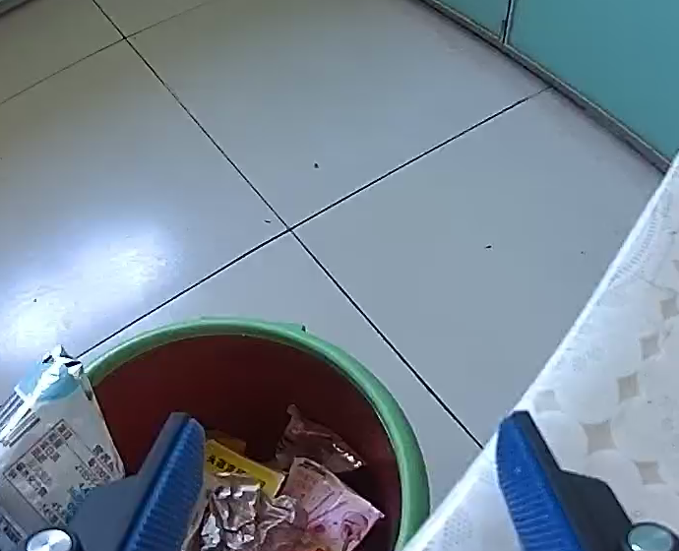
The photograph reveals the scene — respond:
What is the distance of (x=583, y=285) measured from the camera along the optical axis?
0.68 metres

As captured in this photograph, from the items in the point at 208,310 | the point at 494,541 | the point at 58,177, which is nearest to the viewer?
the point at 494,541

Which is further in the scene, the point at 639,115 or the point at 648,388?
the point at 639,115

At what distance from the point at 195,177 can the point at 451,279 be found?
0.37 metres

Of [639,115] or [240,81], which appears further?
[240,81]

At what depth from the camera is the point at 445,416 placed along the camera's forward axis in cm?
60.5

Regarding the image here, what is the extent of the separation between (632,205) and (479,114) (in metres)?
0.26

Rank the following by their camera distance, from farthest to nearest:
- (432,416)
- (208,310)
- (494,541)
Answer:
(208,310)
(432,416)
(494,541)

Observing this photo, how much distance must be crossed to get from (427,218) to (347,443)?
37.0cm

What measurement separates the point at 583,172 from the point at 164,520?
31.39 inches

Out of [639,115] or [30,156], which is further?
[30,156]

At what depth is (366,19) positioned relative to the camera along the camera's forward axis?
999mm

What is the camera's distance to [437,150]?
0.81 m

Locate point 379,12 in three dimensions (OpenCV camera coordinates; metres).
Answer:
(0.070, -0.470, 1.009)

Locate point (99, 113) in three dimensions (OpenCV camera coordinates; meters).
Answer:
(-0.384, -0.257, 0.892)

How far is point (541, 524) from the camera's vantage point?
9.0 cm

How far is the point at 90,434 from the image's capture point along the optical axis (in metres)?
0.19

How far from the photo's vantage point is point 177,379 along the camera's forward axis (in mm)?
419

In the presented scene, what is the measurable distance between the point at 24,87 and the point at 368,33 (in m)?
0.63

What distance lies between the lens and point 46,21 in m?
1.08

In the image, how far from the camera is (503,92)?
0.87m

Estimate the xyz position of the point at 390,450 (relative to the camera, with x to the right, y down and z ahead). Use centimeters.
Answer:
(3.0, 10.6, 35.6)

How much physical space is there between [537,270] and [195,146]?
496mm
